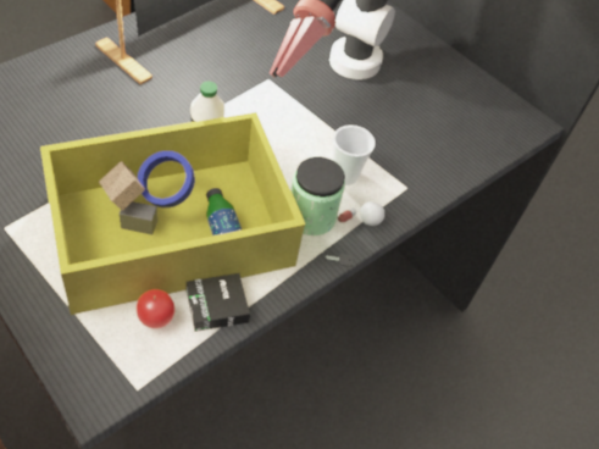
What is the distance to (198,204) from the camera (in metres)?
1.27

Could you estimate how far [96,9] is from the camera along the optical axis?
2.73m

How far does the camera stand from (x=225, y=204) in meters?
1.21

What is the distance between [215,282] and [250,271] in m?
0.07

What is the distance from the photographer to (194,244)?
1075 mm

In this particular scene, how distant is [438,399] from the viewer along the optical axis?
1.92 m

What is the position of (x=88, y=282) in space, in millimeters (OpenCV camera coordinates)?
(-319, 88, 1054)

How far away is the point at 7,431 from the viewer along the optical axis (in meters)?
1.71

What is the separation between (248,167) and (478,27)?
617mm

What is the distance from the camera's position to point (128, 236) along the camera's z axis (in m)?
1.21

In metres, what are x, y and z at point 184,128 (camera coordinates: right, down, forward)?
(-0.200, -0.166, 1.219)

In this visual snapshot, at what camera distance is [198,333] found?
3.672 ft

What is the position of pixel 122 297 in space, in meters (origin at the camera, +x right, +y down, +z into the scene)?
(-0.282, 0.116, 1.117)

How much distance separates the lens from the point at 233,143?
129.2 cm
